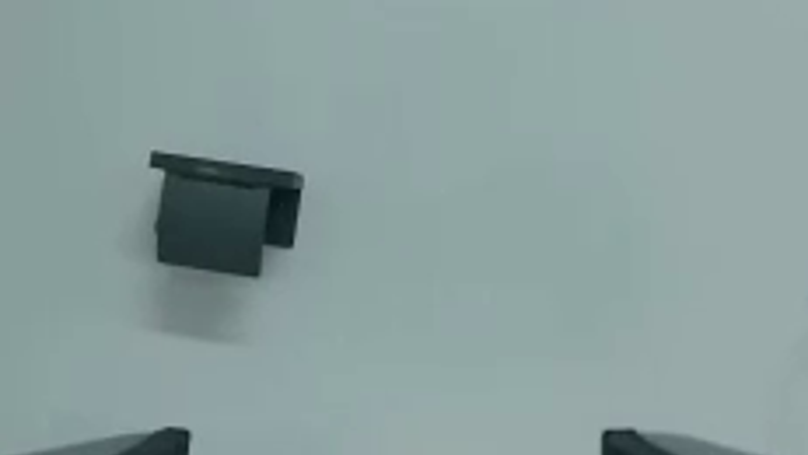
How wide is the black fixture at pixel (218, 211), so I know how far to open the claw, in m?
Maybe 0.124m.
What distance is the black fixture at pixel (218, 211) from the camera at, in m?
The camera is 0.598m from the black fixture at pixel (218, 211).
